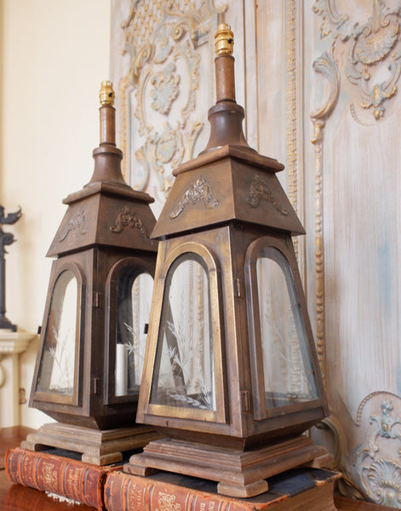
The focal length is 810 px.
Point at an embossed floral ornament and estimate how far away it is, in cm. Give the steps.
Pixel: (196, 196)
Endpoints: (170, 214), (209, 187)
Apparent size = √((209 - 170)² + (214 - 187)²) = 47 px
Actual size ≈ 7.4 cm
Depth = focal length × actual size / apparent size = 810 × 7.4 / 47 = 127.5 cm
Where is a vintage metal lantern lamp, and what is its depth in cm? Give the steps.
Pixel: (227, 317)
Endpoints: (224, 24), (231, 494)
Apparent size = √((231 - 224)² + (494 - 24)²) = 470 px
Actual size ≈ 72.1 cm
Depth = focal length × actual size / apparent size = 810 × 72.1 / 470 = 124.3 cm
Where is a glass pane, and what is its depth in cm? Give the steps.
Pixel: (282, 334)
Endpoints: (270, 247), (292, 402)
Apparent size = √((292 - 270)² + (402 - 247)²) = 157 px
Actual size ≈ 24.4 cm
Depth = focal length × actual size / apparent size = 810 × 24.4 / 157 = 125.9 cm
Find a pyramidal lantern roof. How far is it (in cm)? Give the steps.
Pixel: (226, 170)
Endpoints: (226, 25), (226, 221)
Apparent size = 221 - 25 = 196 px
Actual size ≈ 30.9 cm
Depth = focal length × actual size / apparent size = 810 × 30.9 / 196 = 127.7 cm
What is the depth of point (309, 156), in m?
1.56
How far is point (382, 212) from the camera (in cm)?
142.8
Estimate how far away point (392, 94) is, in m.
1.43
